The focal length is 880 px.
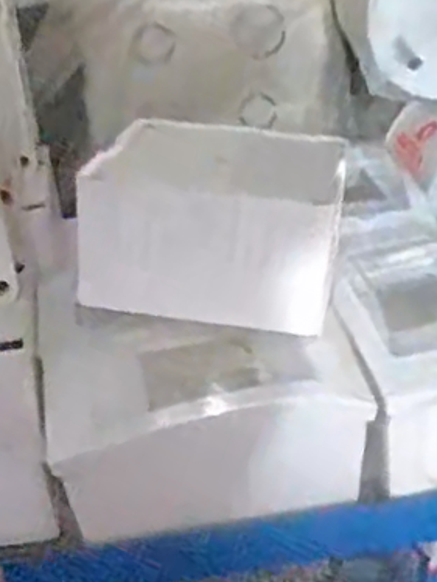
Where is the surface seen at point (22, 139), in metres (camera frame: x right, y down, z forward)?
(-0.109, -0.083, 0.504)

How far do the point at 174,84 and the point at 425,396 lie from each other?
0.984ft

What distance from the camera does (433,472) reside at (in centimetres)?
37.4

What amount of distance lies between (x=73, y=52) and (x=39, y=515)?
312 millimetres

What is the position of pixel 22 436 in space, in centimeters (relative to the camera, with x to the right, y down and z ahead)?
(-7.9, 5.9, 35.0)

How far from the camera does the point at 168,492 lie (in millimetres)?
359

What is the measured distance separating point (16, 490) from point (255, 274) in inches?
5.37

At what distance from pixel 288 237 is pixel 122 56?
0.928 ft

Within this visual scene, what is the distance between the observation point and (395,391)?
347 millimetres

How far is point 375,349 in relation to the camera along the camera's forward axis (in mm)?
364

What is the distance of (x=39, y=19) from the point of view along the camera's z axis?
0.559 m

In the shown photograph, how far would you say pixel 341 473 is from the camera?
0.372 meters

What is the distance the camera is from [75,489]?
1.109 feet

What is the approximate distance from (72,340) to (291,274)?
11.3cm

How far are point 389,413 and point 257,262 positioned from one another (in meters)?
0.081

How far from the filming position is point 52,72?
1.843 feet

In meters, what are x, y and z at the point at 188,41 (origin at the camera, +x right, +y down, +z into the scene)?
(-0.018, -0.149, 0.560)

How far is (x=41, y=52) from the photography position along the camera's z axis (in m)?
0.562

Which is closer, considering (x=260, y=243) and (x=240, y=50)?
(x=260, y=243)
